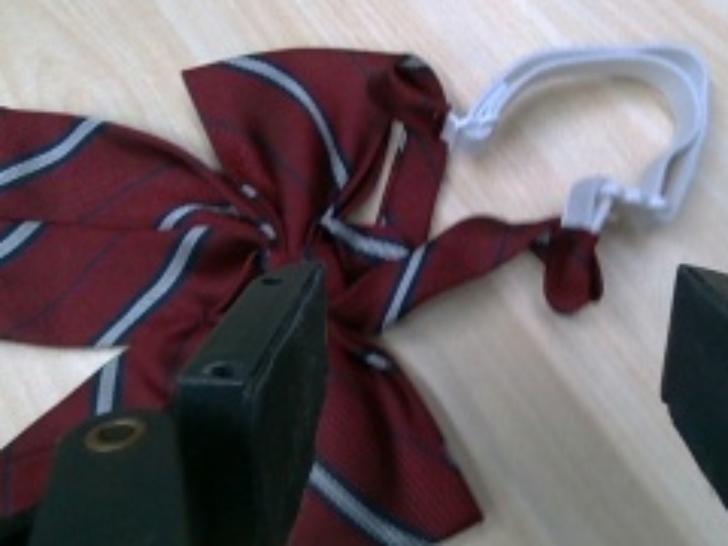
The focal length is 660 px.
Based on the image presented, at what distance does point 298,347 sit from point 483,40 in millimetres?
123

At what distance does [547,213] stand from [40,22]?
159 millimetres

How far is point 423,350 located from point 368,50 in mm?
84

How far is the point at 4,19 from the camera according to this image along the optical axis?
0.21 metres

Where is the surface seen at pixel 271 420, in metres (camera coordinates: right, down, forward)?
(-0.010, 0.016, 0.075)

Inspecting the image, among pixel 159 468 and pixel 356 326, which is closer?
pixel 159 468

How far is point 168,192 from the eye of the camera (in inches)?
6.99

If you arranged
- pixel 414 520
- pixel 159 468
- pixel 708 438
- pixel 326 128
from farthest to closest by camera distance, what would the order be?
pixel 326 128 > pixel 414 520 > pixel 708 438 > pixel 159 468

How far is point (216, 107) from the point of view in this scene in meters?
0.17

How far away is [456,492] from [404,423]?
19mm

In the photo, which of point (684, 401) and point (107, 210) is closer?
point (684, 401)

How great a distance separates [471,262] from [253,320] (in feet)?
0.26

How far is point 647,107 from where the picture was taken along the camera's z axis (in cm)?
16.4

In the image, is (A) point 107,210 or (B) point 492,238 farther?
(A) point 107,210

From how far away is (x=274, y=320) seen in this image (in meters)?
0.08

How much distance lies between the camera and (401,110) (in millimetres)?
157

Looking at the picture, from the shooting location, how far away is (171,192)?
177 millimetres

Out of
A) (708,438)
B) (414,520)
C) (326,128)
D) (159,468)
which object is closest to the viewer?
(159,468)

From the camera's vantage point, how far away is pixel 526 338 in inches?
6.20

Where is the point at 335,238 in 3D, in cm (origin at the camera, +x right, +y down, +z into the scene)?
(-0.6, -0.8, 15.6)

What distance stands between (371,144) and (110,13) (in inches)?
3.64

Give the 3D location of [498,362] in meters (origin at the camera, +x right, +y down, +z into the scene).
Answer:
(0.033, 0.022, 0.157)

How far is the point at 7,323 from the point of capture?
179 mm
